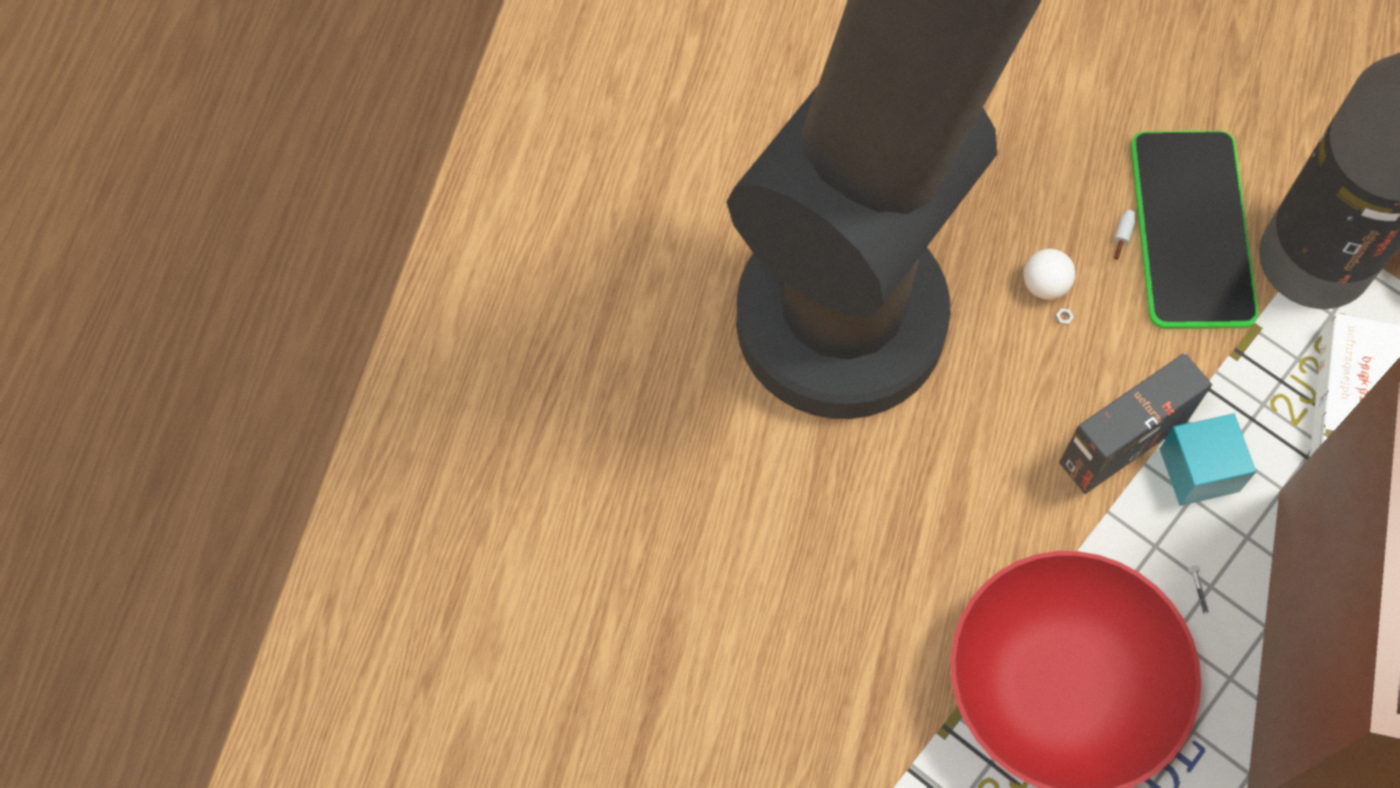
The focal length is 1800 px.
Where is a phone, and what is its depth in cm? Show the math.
Location: (1193, 230)
Edge pixels: (1140, 235), (1246, 224)
Apparent size = √((1246 − 1140)² + (235 − 224)²) = 107 px
Actual size ≈ 7.1 cm
Distance = focal length × actual size / apparent size = 1800 × 7.1 / 107 = 119.4 cm
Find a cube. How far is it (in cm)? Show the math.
Location: (1207, 459)
Edge pixels: (1168, 472), (1246, 445)
Apparent size = √((1246 − 1168)² + (472 − 445)²) = 83 px
Actual size ≈ 4.9 cm
Distance = focal length × actual size / apparent size = 1800 × 4.9 / 83 = 106.3 cm
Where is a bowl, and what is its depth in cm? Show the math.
Location: (1075, 672)
Edge pixels: (951, 669), (1199, 669)
Apparent size = 1199 − 951 = 248 px
Actual size ≈ 14.4 cm
Distance = focal length × actual size / apparent size = 1800 × 14.4 / 248 = 104.5 cm
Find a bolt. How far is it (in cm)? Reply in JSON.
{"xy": [1198, 587], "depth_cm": 110.2}
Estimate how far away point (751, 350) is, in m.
1.14
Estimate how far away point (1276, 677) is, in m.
1.04
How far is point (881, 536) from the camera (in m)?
1.12
